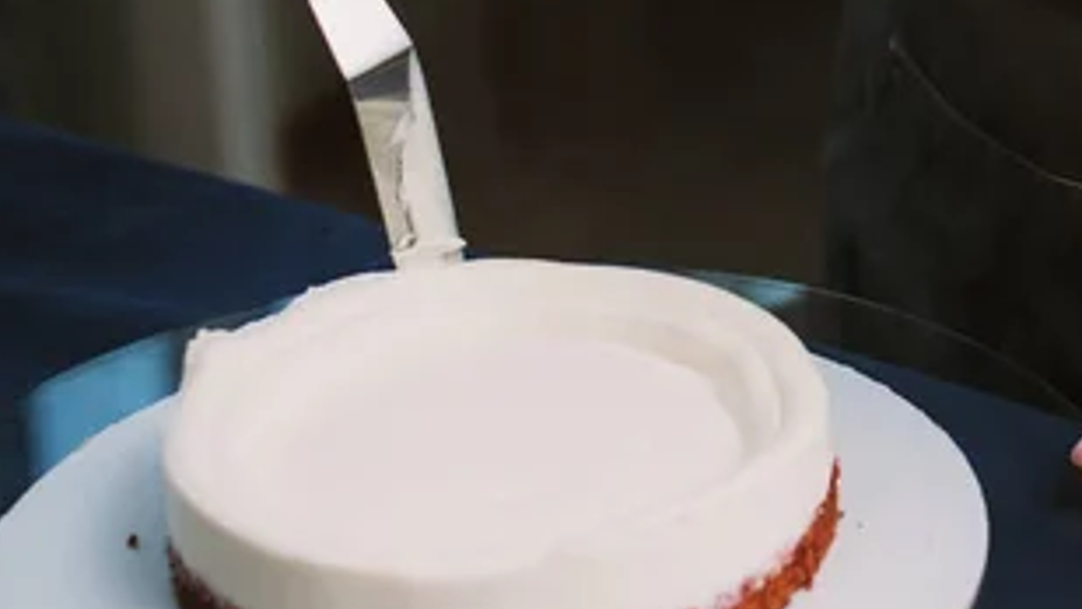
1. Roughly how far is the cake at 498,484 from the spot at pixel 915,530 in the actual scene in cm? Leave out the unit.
10.8
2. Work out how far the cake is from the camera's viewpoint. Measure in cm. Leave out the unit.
90.2
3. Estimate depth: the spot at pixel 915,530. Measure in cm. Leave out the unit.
93.8
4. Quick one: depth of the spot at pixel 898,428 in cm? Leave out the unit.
98.1
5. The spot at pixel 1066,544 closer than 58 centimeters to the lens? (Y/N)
N
